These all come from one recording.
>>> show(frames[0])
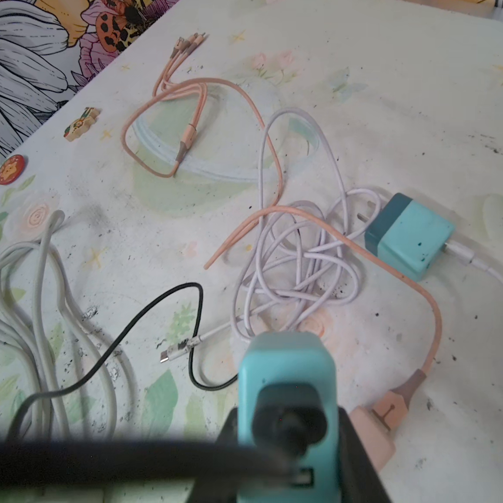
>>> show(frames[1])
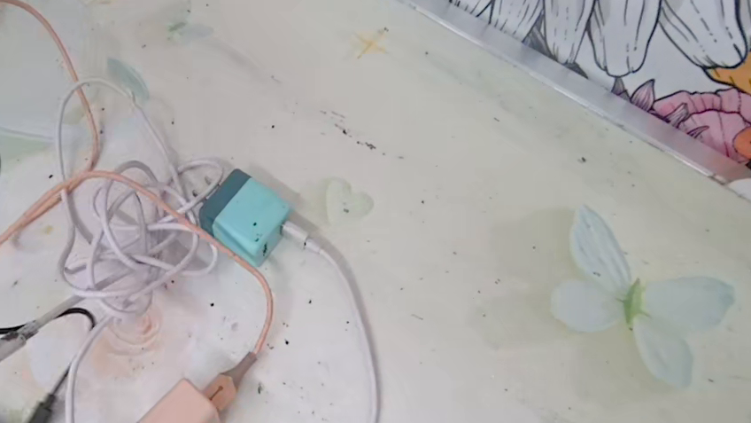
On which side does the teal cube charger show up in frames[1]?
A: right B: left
B: left

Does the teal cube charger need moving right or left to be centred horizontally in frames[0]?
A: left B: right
A: left

